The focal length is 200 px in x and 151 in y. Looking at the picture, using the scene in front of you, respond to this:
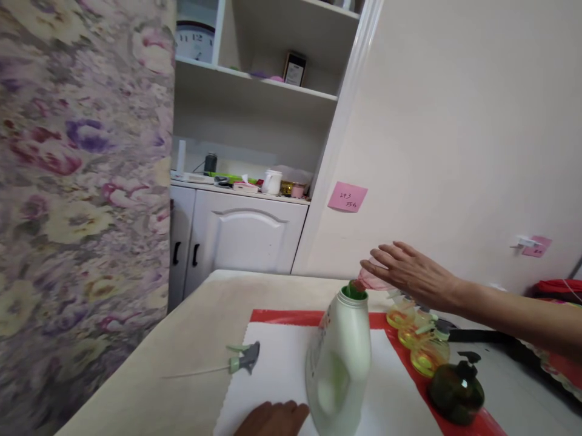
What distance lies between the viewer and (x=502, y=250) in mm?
871

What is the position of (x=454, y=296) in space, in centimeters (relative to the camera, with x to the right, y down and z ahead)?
(19.8, 12.6, 20.9)

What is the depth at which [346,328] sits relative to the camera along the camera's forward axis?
0.343 meters

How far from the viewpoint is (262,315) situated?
2.010 ft

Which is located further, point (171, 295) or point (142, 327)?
point (171, 295)

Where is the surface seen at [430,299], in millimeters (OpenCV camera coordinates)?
(180, 140, 227)

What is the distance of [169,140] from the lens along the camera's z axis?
43.2 cm

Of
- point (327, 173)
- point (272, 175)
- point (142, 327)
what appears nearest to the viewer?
point (142, 327)

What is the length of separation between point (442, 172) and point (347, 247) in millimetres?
573

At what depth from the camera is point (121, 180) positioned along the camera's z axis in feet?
1.447

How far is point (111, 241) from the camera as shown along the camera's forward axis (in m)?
0.487

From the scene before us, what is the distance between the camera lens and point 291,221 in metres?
0.817

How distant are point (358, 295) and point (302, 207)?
0.508 m

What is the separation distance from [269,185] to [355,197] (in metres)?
0.358

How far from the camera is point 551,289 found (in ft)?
2.713

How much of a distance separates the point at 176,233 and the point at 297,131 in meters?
0.928

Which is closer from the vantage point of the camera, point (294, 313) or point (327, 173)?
point (294, 313)

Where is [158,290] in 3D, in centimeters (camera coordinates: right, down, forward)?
(-31.5, 23.6, 56.0)

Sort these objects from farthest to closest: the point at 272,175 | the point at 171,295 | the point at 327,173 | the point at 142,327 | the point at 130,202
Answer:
the point at 171,295 → the point at 272,175 → the point at 327,173 → the point at 142,327 → the point at 130,202

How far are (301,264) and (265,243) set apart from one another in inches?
7.93

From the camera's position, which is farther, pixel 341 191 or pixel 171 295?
pixel 171 295

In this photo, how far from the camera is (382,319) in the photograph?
2.038 feet

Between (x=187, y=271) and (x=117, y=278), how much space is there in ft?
1.404
